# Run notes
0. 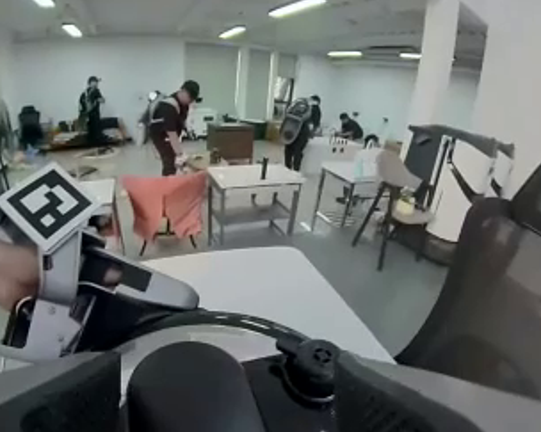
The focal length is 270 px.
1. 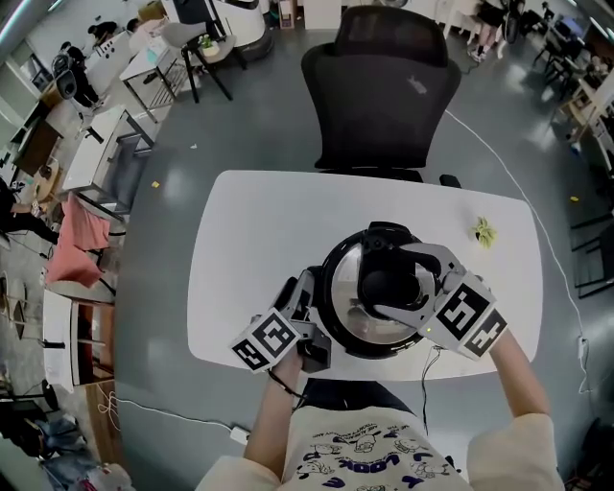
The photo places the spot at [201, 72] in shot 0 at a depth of 5.4 m.
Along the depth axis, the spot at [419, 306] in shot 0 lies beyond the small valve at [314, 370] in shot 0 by 1.6 m.
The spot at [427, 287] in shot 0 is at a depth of 1.9 m.
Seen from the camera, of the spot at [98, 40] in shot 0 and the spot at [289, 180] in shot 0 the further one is the spot at [98, 40] in shot 0.
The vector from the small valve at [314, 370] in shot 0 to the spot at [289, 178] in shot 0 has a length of 2.1 m.
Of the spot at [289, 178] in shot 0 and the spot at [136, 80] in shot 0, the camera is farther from the spot at [136, 80] in shot 0.
